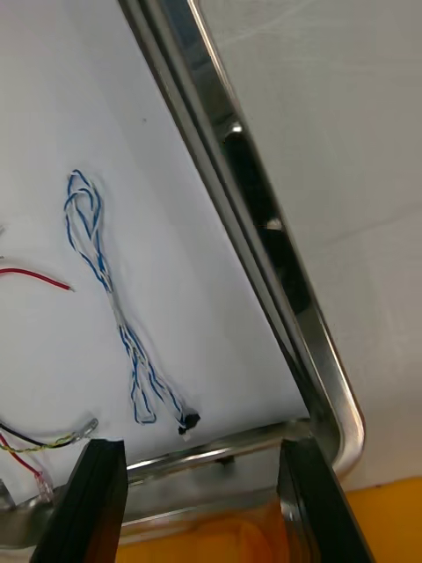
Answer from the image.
**Question:** Say which is more distant from the camera: pixel (37, 440) or pixel (100, 238).
**Answer:** pixel (37, 440)

**Question:** how much behind pixel (19, 64) is pixel (66, 395)
(in cm) Leave out the unit.
**Answer:** 6.0

**Question:** Distance of pixel (99, 376) from the lens (cm)? Leave out the unit.
**Answer:** 19.9

**Question:** What is the distance between the camera and pixel (177, 420) (cm)? Leave out the unit.
**Answer:** 20.5

**Question:** Would you say pixel (198, 492) lies more than 10 cm from where the camera is? Write 1 for yes and 0 for no.
**Answer:** 1

**Question:** What is the distance between pixel (99, 376) and pixel (177, 420), measured point to point (cm)? Leave out the unit.
**Answer:** 5.2

